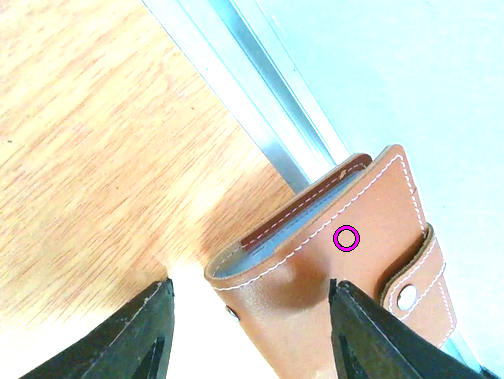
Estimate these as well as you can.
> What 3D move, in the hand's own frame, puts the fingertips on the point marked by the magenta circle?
Right by 30 millimetres, up by 14 millimetres, forward by 12 millimetres.
